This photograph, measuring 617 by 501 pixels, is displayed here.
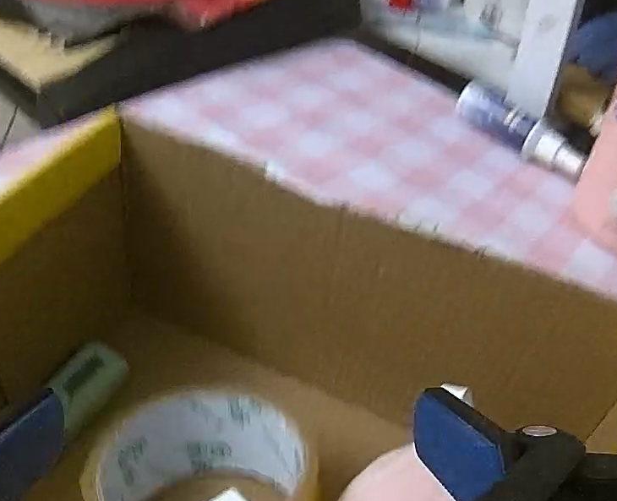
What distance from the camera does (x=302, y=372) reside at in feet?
0.940

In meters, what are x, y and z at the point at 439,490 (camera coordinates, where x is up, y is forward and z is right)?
(-0.076, 0.190, 0.044)

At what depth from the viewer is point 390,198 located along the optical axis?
42.3 centimetres

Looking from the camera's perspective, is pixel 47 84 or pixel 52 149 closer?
pixel 52 149

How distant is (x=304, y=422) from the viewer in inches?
11.13

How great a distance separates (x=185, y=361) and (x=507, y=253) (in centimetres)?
21.9

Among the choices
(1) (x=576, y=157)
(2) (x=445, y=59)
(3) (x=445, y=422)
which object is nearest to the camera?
(3) (x=445, y=422)

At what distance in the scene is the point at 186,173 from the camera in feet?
0.830

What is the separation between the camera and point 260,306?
0.274 meters

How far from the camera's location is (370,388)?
0.886ft

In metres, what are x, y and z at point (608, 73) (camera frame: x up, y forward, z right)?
(0.154, 0.500, 0.270)

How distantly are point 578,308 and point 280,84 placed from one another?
383 mm

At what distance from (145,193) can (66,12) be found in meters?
0.319

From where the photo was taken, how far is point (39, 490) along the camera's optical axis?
0.798 ft

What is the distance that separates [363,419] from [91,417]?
4.91 inches

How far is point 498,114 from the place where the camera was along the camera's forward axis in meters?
0.485

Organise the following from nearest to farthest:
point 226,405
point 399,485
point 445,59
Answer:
point 399,485
point 226,405
point 445,59

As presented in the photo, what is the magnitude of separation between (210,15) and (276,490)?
0.394m

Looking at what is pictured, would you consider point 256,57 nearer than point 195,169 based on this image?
No

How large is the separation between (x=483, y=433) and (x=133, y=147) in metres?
0.202

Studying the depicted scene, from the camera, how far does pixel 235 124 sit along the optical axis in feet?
1.561

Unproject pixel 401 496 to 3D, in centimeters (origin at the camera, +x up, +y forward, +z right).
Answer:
(-7.9, 19.3, 3.1)
